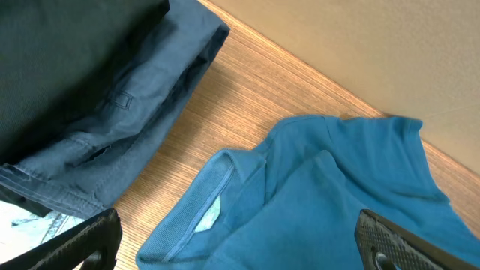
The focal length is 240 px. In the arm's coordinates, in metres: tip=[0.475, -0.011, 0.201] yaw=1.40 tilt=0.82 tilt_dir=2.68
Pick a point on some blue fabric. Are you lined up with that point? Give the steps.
Blue fabric: pixel (76, 176)
Spot straight below the gripper: (186, 217)
Gap right in the picture: about -0.101 m
Gap up in the picture: about 0.032 m
Picture right, in the arm's axes = (cos(yaw), sin(yaw)) = (cos(1.40), sin(1.40)) = (0.170, 0.985)
Picture up, in the arm's axes = (-sin(yaw), cos(yaw)) = (-0.985, 0.170)
Move = gap right * picture right + gap up * picture up = -0.101 * (0.170, 0.985) + 0.032 * (-0.985, 0.170) = (-0.049, -0.094) m
Target = tip + move = (0.475, -0.011) + (-0.049, -0.094) = (0.426, -0.105) m
Length of the move = sqrt((-0.049)^2 + (-0.094)^2) = 0.106 m
Lined up (within 0.02 m)? 0.106 >= 0.02, so no
